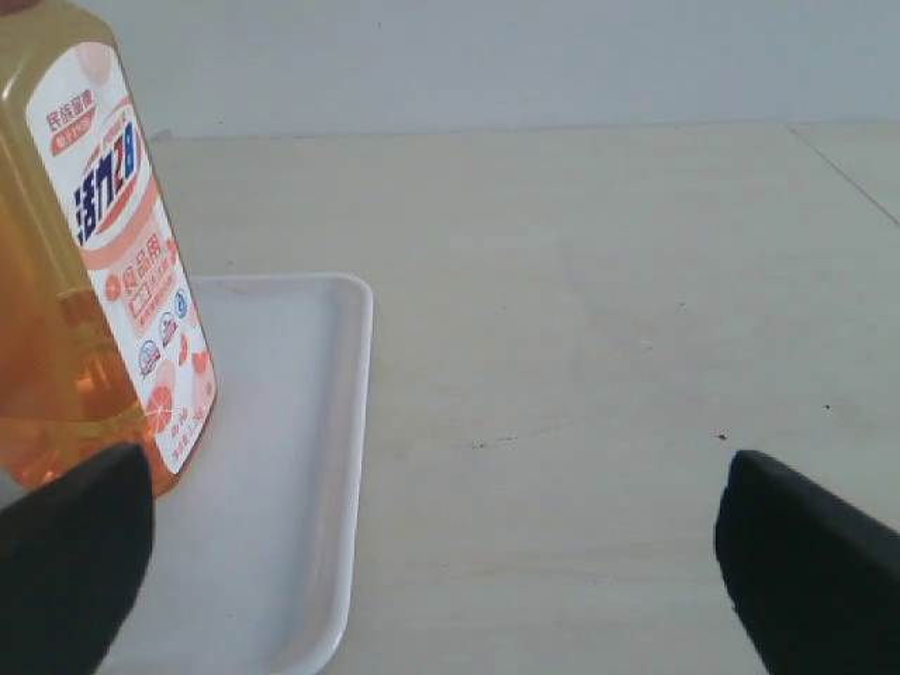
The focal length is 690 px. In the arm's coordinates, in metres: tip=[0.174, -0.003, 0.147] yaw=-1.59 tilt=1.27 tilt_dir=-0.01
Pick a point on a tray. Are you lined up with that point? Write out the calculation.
Tray: pixel (245, 594)
Going straight down, the gripper lands: below the picture
Error right in the picture ~ -0.082 m
Error up in the picture ~ 0.072 m
Picture right, in the arm's axes = (cos(yaw), sin(yaw)) = (cos(-1.59), sin(-1.59)) = (-0.019, -1.000)
Picture up, in the arm's axes = (-sin(yaw), cos(yaw)) = (1.000, -0.019)
Move = error right * picture right + error up * picture up = -0.082 * (-0.019, -1.000) + 0.072 * (1.000, -0.019) = (0.074, 0.081) m
New position = tip + move = (0.174, -0.003) + (0.074, 0.081) = (0.248, 0.078) m
Length of the move = sqrt(0.074**2 + 0.081**2) = 0.110 m
Lined up (within 0.02 m)? 0.110 >= 0.02, so no
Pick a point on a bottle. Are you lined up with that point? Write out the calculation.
Bottle: pixel (104, 352)
Going straight down, the gripper lands: below the picture
Error right in the picture ~ -0.129 m
Error up in the picture ~ 0.122 m
Picture right, in the arm's axes = (cos(yaw), sin(yaw)) = (cos(-1.59), sin(-1.59)) = (-0.019, -1.000)
Picture up, in the arm's axes = (-sin(yaw), cos(yaw)) = (1.000, -0.019)
Move = error right * picture right + error up * picture up = -0.129 * (-0.019, -1.000) + 0.122 * (1.000, -0.019) = (0.124, 0.127) m
New position = tip + move = (0.174, -0.003) + (0.124, 0.127) = (0.298, 0.124) m
Length of the move = sqrt(0.124**2 + 0.127**2) = 0.177 m
Lined up (within 0.02 m)? 0.177 >= 0.02, so no
